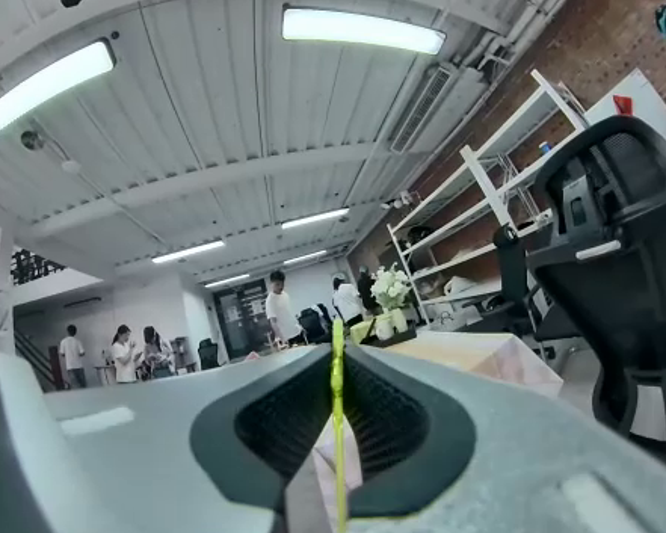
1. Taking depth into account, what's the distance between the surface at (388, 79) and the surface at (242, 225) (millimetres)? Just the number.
3274
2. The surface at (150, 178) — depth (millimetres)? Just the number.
2045
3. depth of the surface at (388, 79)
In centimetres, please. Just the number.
179.0
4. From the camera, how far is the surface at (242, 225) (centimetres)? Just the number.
392.1
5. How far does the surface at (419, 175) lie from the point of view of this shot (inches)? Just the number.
135.2
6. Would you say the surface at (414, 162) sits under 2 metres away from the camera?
No.
